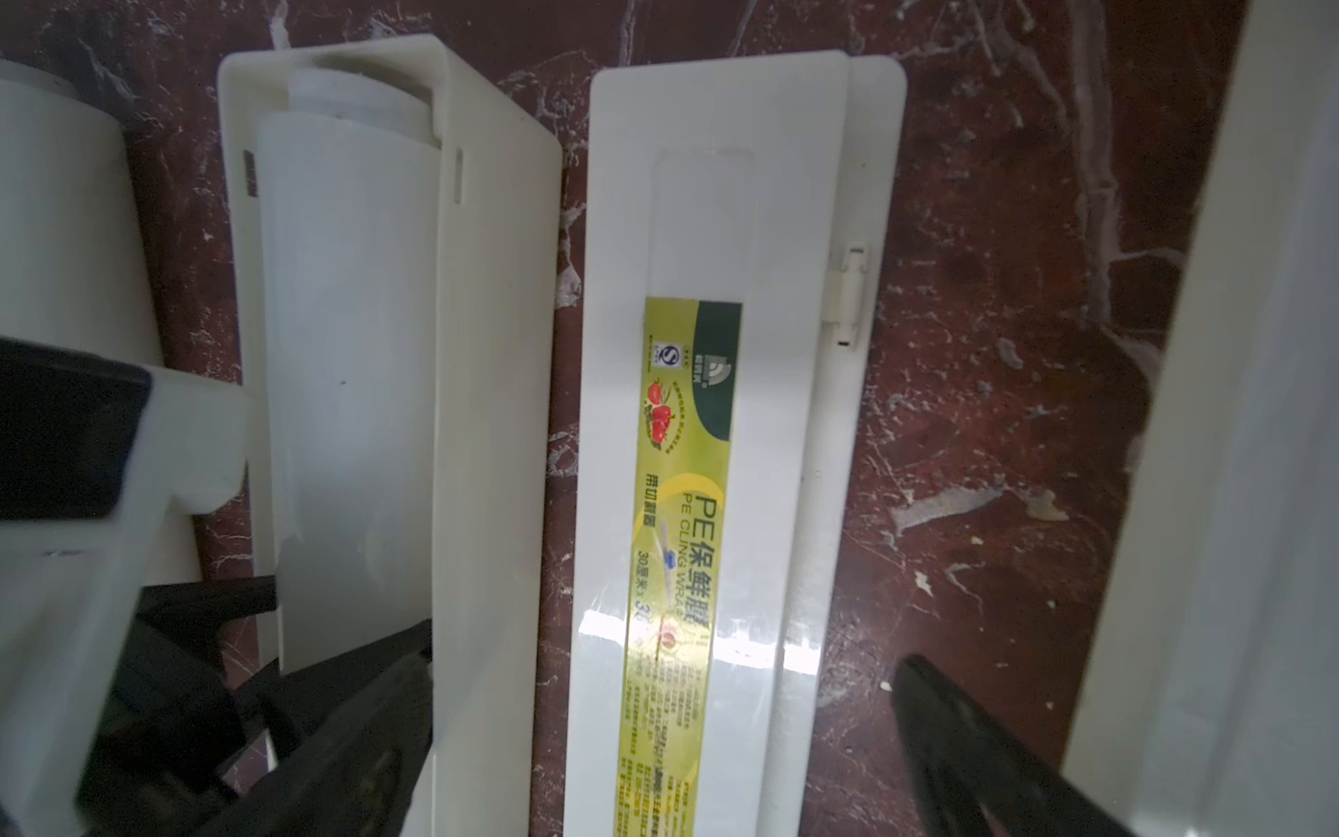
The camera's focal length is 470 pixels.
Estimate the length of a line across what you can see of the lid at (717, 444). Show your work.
Physical size: about 7.2 cm
Edges: (583, 440), (806, 448)
Size in pixels = sqrt((806 - 583)^2 + (448 - 440)^2) = 223 px
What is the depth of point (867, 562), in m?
0.170
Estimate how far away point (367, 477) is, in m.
0.155
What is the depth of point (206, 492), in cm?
11.5
